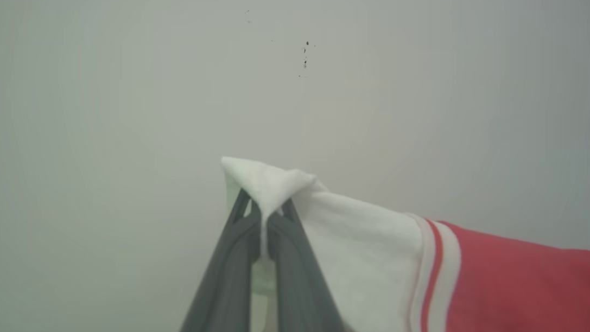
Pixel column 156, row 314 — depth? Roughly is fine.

Roughly 41 cm.

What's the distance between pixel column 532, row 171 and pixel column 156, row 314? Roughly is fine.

Roughly 72 cm.

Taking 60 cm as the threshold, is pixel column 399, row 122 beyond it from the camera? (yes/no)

No.

